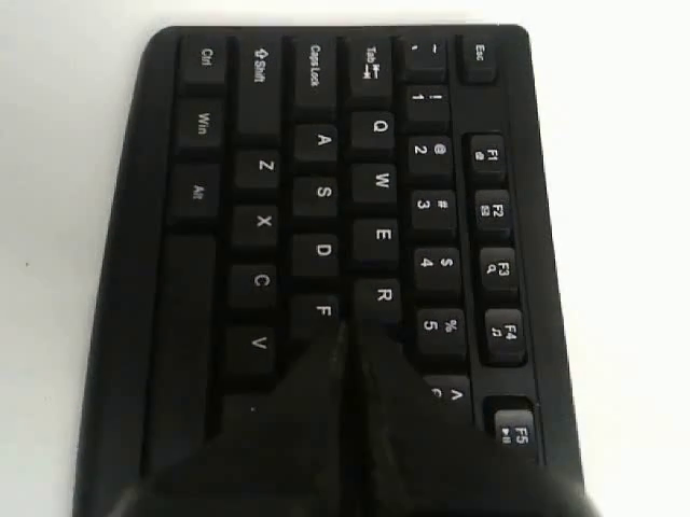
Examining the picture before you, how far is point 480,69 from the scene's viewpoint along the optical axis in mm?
185

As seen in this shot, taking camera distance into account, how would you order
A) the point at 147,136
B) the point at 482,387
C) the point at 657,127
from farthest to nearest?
1. the point at 657,127
2. the point at 147,136
3. the point at 482,387

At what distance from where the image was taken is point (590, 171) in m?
0.20

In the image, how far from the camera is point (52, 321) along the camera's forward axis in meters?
0.18

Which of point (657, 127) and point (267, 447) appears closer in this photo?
point (267, 447)

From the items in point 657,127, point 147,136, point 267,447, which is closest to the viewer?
point 267,447

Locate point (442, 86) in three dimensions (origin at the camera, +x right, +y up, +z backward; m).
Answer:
(0.034, 0.052, -0.183)

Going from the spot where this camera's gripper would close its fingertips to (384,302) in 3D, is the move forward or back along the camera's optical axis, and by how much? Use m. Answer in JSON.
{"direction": "forward", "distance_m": 0.042}

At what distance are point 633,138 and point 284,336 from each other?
0.493 ft

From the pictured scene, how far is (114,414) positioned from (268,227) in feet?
0.23

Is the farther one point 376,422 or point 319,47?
point 319,47

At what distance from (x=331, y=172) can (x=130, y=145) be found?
6.9 cm

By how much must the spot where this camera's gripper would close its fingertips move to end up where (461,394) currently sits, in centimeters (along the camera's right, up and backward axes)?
(3.2, -1.2, -3.5)

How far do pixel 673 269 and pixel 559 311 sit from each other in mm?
56

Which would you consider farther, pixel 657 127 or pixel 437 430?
pixel 657 127

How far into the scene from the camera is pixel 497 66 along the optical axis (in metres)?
0.19

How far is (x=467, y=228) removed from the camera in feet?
0.56

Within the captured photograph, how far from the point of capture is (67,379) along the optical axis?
173mm

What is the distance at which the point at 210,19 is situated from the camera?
0.21 meters

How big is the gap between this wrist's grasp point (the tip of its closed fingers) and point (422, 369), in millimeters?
44

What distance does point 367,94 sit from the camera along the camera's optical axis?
182 mm

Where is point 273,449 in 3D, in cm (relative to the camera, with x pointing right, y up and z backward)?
(-0.9, -2.6, -6.4)

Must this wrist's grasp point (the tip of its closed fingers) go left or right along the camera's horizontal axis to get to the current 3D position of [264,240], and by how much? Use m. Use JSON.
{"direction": "left", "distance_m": 0.027}

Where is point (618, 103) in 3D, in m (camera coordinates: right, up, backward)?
(0.105, 0.051, -0.206)

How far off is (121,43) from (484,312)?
167 mm

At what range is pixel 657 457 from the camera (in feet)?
0.57

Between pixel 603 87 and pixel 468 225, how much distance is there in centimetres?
8.9
